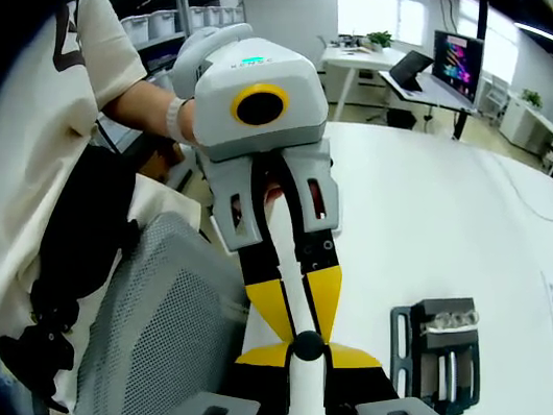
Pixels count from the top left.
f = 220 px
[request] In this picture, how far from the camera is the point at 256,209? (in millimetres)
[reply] 133 millimetres
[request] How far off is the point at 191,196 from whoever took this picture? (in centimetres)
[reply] 161.8 centimetres
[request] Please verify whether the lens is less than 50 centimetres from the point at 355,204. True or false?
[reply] true
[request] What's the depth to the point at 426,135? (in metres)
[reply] 0.505 metres
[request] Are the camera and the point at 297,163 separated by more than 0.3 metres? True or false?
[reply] false
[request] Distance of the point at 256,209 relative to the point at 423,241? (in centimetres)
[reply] 28.6 centimetres
